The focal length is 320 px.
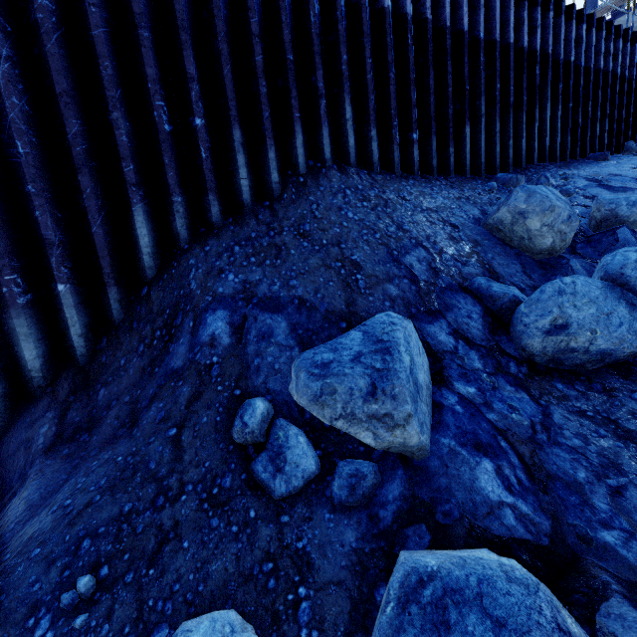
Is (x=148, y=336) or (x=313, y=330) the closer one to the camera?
(x=313, y=330)

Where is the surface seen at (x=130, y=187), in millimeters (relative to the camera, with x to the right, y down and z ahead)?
(-2444, -1705, 4148)

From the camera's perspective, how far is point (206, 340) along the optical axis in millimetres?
3539

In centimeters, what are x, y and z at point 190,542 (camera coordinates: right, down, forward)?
(-90, 158, 224)

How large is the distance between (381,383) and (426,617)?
1.25 meters

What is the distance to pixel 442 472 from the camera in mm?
2268

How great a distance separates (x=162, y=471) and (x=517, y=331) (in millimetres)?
3788

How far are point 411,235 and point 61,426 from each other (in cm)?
510

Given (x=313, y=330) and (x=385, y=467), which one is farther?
(x=313, y=330)

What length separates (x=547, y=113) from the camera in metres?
7.94

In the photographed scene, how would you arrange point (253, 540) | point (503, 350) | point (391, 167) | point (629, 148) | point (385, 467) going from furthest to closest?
point (629, 148), point (391, 167), point (503, 350), point (385, 467), point (253, 540)

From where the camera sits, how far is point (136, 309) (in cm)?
429

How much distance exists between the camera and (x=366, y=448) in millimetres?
2648

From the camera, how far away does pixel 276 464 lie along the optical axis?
252 centimetres

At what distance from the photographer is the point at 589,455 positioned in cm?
255

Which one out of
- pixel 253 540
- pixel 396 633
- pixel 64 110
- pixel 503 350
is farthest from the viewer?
pixel 64 110

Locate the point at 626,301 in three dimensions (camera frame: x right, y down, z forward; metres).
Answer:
(3.25, -0.18, 3.36)

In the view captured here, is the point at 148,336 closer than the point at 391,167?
Yes

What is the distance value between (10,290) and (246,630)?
4.37 metres

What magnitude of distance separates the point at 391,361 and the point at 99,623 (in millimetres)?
2443

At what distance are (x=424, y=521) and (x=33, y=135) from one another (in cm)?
552

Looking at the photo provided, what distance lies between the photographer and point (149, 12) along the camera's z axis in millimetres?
4062

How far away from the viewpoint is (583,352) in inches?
128
